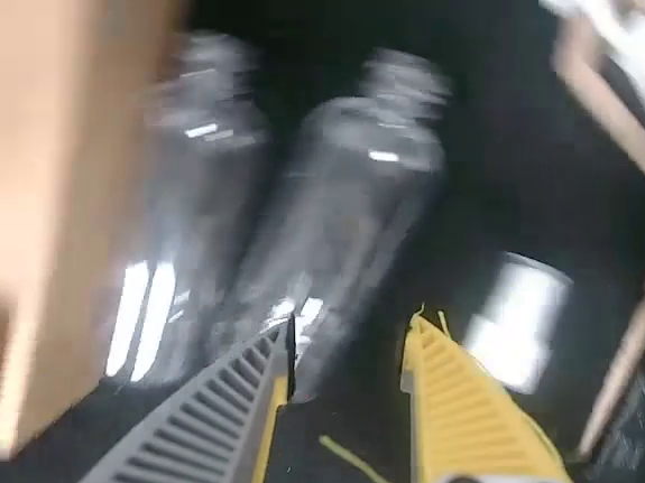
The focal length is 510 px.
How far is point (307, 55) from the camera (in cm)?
18.1
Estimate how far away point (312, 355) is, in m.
0.200
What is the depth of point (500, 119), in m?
0.177
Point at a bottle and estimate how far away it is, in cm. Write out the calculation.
Position in the image: (360, 179)
Opposite edges: (281, 187), (396, 249)
Size in pixels = √((396 − 281)² + (249 − 187)²) = 131 px
Actual size ≈ 4.9 cm
Depth = focal length × actual size / size in pixels = 510 × 4.9 / 131 = 19.1 cm
